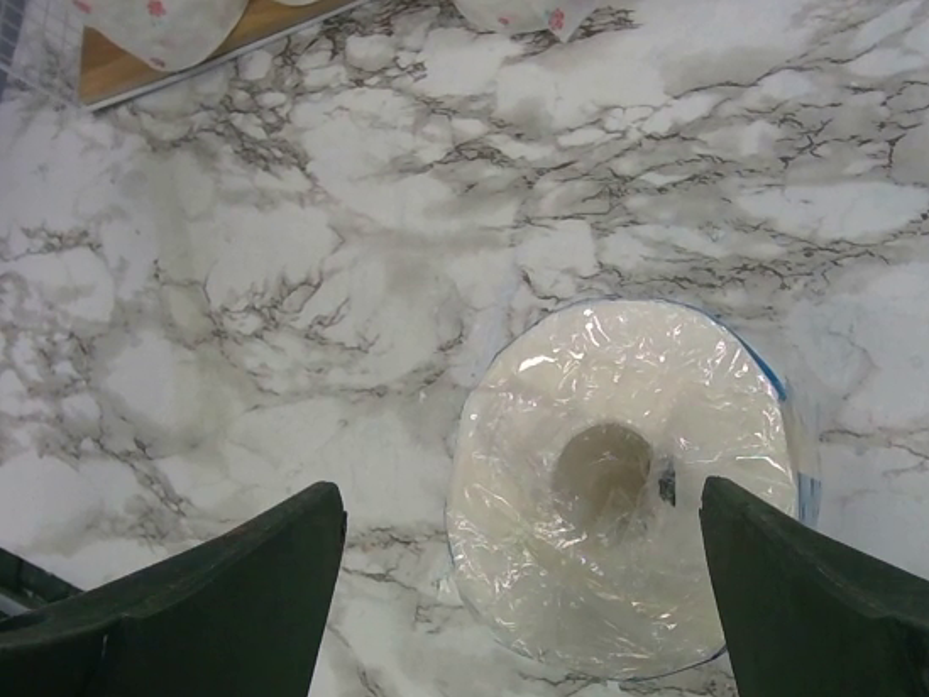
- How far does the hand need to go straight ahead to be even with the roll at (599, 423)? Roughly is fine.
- 4 cm or so.
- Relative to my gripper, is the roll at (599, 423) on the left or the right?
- Right for the roll at (599, 423).
